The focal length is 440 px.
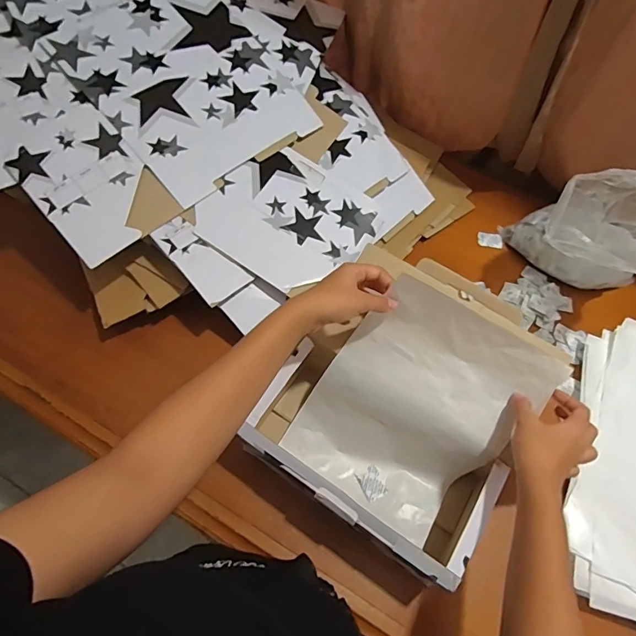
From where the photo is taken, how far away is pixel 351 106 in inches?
29.86

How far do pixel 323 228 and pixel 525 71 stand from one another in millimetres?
387

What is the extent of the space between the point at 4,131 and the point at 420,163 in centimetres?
64.2

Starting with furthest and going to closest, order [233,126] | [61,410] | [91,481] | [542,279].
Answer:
[542,279], [233,126], [61,410], [91,481]

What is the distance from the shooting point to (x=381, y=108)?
2.819ft

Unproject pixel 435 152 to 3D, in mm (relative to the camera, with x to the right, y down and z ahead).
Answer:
(220, -310, 823)

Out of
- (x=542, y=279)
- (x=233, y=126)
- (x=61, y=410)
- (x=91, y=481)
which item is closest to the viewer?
(x=91, y=481)

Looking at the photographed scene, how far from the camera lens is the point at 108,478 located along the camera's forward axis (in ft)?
0.984

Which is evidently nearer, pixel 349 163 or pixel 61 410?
pixel 61 410

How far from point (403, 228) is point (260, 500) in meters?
0.476

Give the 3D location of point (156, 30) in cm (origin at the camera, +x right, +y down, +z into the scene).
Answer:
(-25.0, -44.6, 68.1)

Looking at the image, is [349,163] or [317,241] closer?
[317,241]

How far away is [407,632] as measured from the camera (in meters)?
0.499

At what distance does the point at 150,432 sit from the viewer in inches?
13.63

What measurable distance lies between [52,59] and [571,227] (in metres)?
0.772

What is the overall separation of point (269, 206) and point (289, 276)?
0.358ft

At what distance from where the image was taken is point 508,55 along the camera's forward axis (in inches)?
26.22

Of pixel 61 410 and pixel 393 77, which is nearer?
pixel 61 410

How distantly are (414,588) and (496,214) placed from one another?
24.52 inches

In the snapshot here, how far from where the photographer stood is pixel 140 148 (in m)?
0.619

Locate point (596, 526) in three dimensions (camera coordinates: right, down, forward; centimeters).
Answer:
(34.1, 25.5, 53.9)

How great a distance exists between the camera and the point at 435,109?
798 millimetres

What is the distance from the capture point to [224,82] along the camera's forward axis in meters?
0.681
